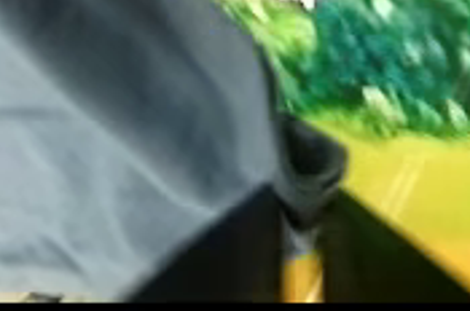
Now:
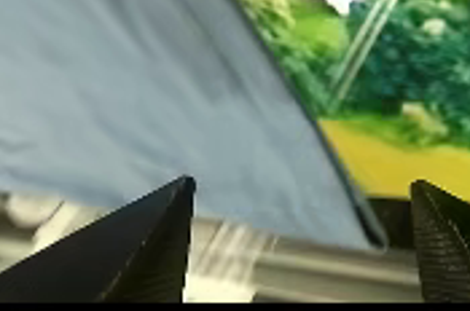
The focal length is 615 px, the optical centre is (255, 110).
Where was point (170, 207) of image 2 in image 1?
on the gripper
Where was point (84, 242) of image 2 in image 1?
on the gripper
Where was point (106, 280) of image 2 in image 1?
on the gripper
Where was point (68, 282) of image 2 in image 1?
on the gripper
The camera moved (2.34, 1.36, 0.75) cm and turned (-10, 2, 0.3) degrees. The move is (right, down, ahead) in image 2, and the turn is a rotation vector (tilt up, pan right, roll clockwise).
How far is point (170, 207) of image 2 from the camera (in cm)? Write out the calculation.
Same point in image 1: it moves with the camera, so can't triangulate
Depth: about 14.3 cm
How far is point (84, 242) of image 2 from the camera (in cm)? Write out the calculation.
Same point in image 1: it moves with the camera, so can't triangulate
Depth: about 12.5 cm
